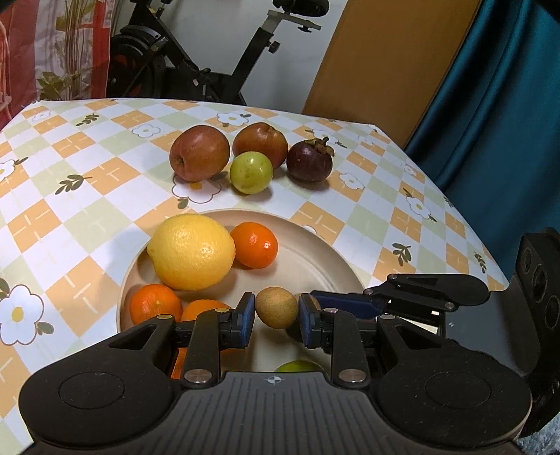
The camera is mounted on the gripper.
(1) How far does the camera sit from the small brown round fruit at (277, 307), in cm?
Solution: 13.6 cm
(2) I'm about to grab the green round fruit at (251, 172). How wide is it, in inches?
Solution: 1.8 in
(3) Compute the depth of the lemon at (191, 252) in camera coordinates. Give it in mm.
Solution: 161 mm
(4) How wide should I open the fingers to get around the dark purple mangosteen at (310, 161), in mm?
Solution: 58 mm
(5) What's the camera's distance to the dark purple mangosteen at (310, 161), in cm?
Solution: 29.8 cm
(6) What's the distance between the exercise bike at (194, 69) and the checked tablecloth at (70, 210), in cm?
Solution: 75.3 cm
